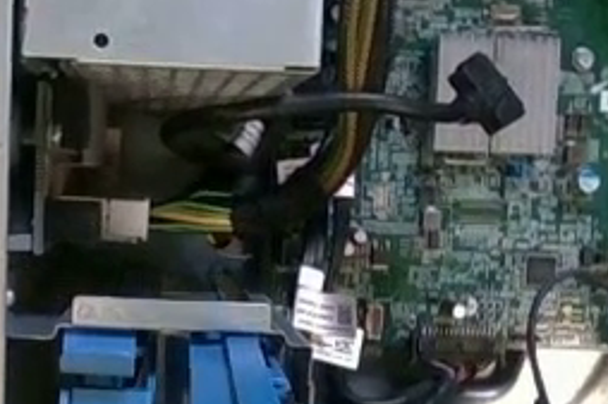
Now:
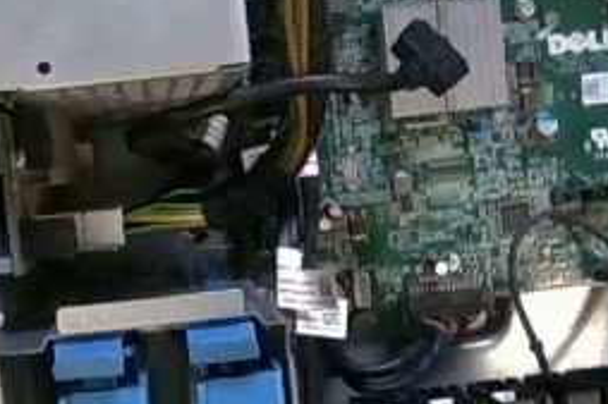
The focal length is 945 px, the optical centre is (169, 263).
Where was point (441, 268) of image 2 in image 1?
[458, 312]
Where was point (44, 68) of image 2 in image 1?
[101, 40]
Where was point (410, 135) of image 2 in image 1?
[447, 170]
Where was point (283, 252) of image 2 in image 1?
[306, 271]
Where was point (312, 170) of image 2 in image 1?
[348, 191]
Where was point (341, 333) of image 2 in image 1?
[352, 363]
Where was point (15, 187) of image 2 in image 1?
[47, 162]
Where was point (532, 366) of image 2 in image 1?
out of view
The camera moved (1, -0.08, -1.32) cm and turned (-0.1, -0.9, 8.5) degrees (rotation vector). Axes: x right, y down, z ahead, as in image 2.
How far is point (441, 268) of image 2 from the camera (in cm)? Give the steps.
Match in image 1: (458, 312)
Lens distortion: small
With the camera's turn undone = (458, 312) rotated by (0.1, 0.9, -8.5) degrees = (478, 266)
Disparity in x = 478 - 441 = 37 px
Pixels from centre = 478 - 169 = 309 px
Depth = (focal length * move right - pixels from centre * move ahead) / disparity = (945 * 1 - 309 * (-1.32)) / 37 = (945 - (-407.88)) / 37 = 1352.88 / 37 = 36.6 cm
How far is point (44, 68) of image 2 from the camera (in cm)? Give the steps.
Match in image 1: (101, 40)
Lens distortion: small
With the camera's turn undone = (101, 40) rotated by (0.1, 0.9, -8.5) degrees = (84, 50)
Disparity in x = 84 - 44 = 40 px
Pixels from centre = 84 - 169 = -85 px
Depth = (focal length * move right - pixels from centre * move ahead) / disparity = (945 * 1 - (-85) * (-1.32)) / 40 = (945 - 112.2) / 40 = 832.8 / 40 = 20.8 cm
